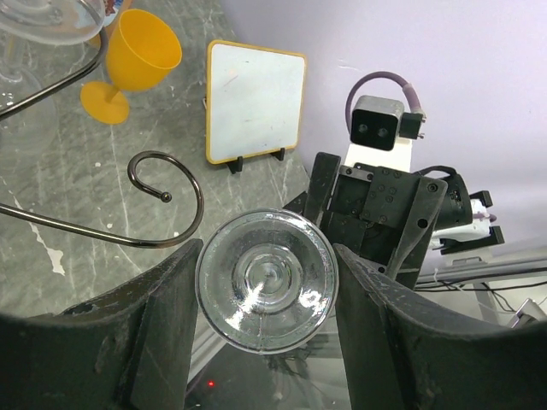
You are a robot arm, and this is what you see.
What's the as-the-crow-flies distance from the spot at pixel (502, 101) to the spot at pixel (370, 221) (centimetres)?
54 centimetres

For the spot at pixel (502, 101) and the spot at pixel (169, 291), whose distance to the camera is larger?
the spot at pixel (502, 101)

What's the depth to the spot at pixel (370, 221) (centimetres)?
30 centimetres

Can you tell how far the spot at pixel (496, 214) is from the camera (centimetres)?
73 centimetres

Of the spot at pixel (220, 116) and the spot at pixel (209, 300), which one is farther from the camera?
the spot at pixel (220, 116)

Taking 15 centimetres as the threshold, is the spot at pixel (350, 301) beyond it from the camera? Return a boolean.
false

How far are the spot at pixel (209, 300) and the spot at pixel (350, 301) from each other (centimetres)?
5 centimetres

